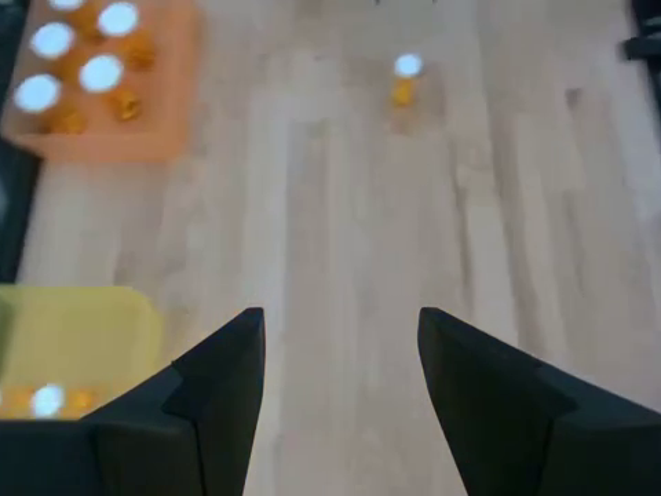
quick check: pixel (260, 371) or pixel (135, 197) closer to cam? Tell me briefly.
Between pixel (260, 371) and pixel (135, 197), the lens is nearest to pixel (260, 371).

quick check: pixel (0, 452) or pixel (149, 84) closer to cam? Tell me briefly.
Between pixel (0, 452) and pixel (149, 84), the lens is nearest to pixel (0, 452).

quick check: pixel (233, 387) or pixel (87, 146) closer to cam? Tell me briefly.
Between pixel (233, 387) and pixel (87, 146), the lens is nearest to pixel (233, 387).

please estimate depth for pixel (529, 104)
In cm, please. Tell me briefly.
The estimated depth of pixel (529, 104) from the camera is 53.5cm.

